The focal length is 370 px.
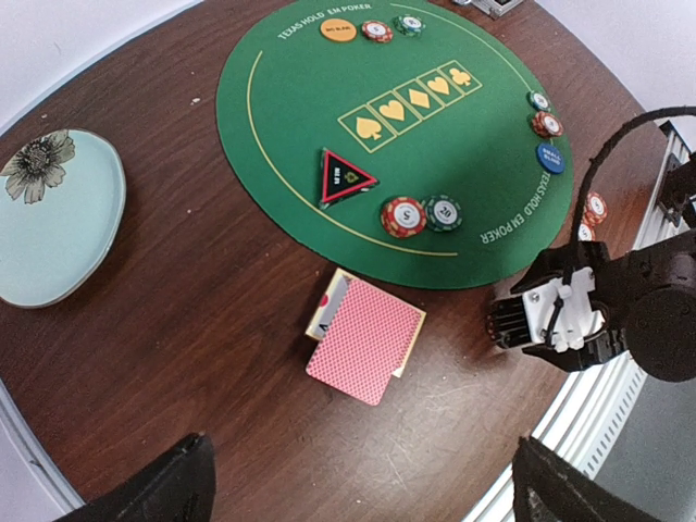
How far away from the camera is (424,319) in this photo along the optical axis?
329 mm

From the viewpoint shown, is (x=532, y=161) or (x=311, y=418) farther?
(x=532, y=161)

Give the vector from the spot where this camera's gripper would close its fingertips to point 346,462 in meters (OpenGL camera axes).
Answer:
(-0.011, -0.118, -0.205)

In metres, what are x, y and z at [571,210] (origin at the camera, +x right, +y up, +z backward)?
(0.288, 0.083, -0.430)

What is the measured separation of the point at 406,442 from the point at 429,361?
80mm

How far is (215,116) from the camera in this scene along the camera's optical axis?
1.178 ft

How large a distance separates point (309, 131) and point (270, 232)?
0.406ft

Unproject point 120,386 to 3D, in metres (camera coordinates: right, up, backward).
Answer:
(-0.214, -0.103, -0.272)

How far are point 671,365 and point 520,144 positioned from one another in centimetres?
37.0

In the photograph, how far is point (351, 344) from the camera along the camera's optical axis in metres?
0.292

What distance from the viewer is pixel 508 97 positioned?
1.513ft

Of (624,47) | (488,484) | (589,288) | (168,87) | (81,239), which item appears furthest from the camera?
(624,47)

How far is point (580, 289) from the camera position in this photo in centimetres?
24.9

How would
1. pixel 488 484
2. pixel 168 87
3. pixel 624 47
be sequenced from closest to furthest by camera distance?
pixel 488 484, pixel 168 87, pixel 624 47

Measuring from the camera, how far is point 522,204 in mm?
409

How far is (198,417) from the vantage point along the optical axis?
282mm

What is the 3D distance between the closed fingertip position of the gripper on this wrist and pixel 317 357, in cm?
19.4

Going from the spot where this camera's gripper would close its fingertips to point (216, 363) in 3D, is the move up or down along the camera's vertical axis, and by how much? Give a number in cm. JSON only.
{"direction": "down", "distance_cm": 2.7}

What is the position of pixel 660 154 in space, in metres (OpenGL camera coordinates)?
(0.622, 0.240, -0.546)

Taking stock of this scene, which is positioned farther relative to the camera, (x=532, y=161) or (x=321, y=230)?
(x=532, y=161)

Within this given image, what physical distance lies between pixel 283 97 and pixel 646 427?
644 millimetres

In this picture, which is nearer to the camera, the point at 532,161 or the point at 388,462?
the point at 388,462

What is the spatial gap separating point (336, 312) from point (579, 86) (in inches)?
23.99

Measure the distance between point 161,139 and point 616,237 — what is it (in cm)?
60.4

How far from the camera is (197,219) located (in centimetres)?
32.7

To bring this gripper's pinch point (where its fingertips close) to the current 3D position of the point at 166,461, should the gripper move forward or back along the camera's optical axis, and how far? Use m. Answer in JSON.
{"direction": "back", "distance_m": 0.020}

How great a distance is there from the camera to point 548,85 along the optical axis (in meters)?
0.500
